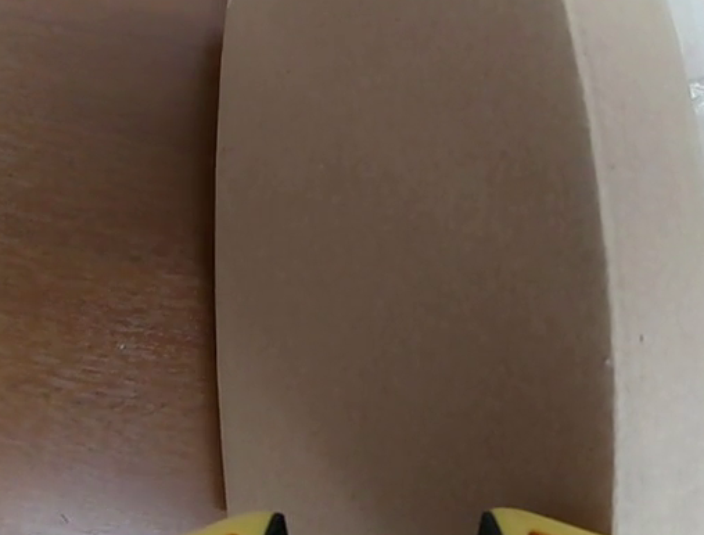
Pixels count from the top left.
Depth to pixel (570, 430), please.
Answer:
I'd say 3.6 in.
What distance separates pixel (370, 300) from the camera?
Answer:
Roughly 5.5 in.
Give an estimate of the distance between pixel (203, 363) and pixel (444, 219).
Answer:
They're about 5.7 in apart.
